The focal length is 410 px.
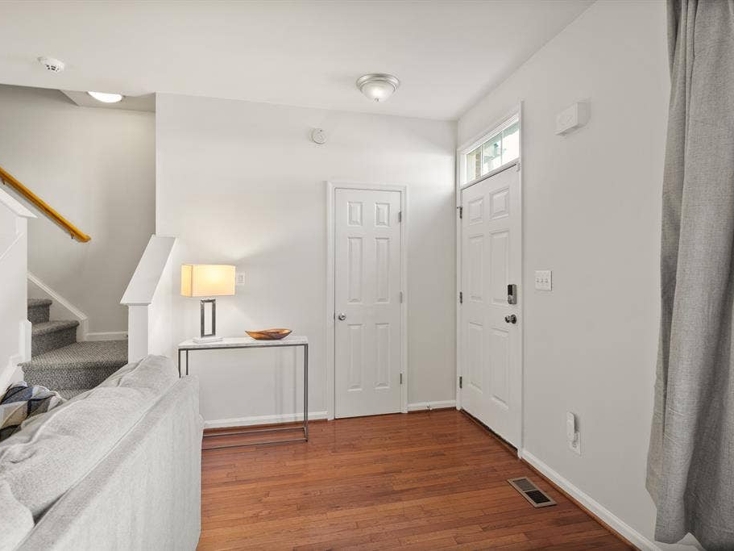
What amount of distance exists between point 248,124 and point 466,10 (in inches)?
77.2

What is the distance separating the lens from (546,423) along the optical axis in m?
2.50

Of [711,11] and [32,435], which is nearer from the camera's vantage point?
[32,435]

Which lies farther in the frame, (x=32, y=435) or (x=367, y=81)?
(x=367, y=81)

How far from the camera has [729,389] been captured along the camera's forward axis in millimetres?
1272

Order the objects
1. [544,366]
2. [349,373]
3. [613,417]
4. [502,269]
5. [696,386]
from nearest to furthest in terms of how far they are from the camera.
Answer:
1. [696,386]
2. [613,417]
3. [544,366]
4. [502,269]
5. [349,373]

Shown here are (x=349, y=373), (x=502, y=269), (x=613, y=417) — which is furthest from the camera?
(x=349, y=373)

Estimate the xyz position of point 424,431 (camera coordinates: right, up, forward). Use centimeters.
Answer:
(46, -123, 325)

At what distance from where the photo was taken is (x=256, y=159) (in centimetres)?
343

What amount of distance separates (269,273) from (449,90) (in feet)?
6.60

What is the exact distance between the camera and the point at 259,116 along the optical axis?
3.43m

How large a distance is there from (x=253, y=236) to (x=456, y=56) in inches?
79.1

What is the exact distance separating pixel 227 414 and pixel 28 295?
2.16m

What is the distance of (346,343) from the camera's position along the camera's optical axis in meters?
3.55

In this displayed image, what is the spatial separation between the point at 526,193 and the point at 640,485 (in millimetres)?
1727

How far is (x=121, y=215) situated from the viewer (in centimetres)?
393

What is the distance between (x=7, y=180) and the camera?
140 inches

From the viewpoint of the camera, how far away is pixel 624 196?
192cm

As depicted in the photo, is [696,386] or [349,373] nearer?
[696,386]

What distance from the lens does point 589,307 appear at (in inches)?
84.4

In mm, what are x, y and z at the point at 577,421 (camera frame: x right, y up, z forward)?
(1157, -800, 2236)

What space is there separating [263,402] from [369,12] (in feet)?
9.39

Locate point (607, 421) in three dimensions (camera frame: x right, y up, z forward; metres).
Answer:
(1.20, -0.73, 2.02)
